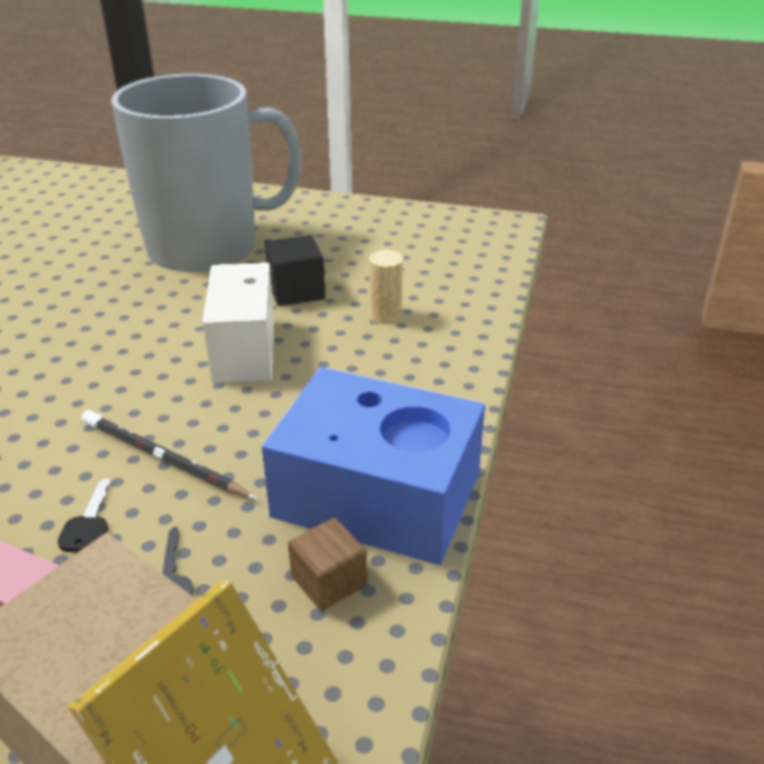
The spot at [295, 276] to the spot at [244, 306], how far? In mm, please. 83
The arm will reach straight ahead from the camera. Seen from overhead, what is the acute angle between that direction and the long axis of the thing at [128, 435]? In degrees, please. 58
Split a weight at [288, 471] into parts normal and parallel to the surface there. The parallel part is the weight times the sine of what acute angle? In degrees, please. 90
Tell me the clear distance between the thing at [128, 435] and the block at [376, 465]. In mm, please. 10
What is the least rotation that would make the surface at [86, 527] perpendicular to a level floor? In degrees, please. 90
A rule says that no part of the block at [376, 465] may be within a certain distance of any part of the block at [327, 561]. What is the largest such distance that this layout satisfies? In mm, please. 10
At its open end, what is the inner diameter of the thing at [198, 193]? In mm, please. 87
